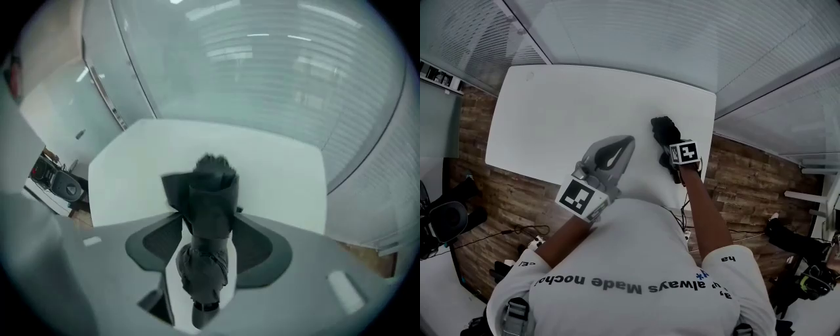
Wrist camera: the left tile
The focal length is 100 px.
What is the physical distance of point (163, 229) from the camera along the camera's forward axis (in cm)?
5.8

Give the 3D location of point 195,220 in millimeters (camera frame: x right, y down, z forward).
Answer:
(-13, 47, 81)

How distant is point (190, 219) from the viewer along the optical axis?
8.3cm

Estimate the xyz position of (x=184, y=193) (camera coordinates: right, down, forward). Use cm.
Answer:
(-2.1, 2.3, 7.9)

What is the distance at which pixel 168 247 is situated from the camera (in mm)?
64

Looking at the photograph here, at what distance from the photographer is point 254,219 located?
69mm

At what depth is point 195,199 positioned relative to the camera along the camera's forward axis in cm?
7.5

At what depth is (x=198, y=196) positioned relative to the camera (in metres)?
0.075

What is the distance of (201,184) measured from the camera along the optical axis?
7.8cm

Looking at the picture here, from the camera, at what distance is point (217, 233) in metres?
0.084

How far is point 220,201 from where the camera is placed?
0.245 feet

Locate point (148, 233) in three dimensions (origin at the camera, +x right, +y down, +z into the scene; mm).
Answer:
(-36, 40, 46)
